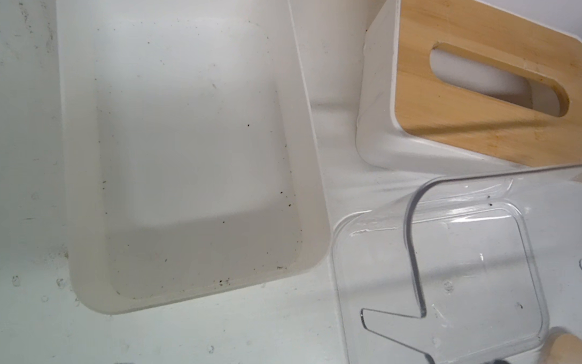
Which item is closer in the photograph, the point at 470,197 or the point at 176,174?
the point at 176,174

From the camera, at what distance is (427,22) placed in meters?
0.244

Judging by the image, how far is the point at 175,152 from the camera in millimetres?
243

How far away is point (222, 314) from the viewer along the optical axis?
228mm

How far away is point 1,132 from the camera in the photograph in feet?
0.738

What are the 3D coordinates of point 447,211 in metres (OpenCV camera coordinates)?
(0.124, 0.021, 0.278)

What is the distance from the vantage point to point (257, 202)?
247mm

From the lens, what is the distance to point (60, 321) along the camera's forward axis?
210mm

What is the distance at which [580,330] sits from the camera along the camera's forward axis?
282 mm

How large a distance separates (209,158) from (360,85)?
131mm

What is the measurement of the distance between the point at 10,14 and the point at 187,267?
0.191 metres

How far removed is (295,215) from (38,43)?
0.646 feet

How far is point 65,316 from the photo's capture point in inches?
8.29

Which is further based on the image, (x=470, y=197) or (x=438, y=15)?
(x=470, y=197)

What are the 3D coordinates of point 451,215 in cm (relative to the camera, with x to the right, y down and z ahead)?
(12.7, 2.5, 27.7)

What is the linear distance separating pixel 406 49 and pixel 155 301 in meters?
0.214

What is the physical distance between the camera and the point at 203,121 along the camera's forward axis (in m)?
0.251

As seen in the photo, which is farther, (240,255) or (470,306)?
(470,306)

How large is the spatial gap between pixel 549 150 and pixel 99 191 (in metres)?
0.300

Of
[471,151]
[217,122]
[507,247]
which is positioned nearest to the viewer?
[471,151]

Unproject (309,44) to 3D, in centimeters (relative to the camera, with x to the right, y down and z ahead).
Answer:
(1.5, -10.3, 28.5)

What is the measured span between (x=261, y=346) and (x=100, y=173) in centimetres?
14.2

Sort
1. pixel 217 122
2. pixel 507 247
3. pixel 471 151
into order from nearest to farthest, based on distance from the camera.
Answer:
pixel 471 151
pixel 217 122
pixel 507 247
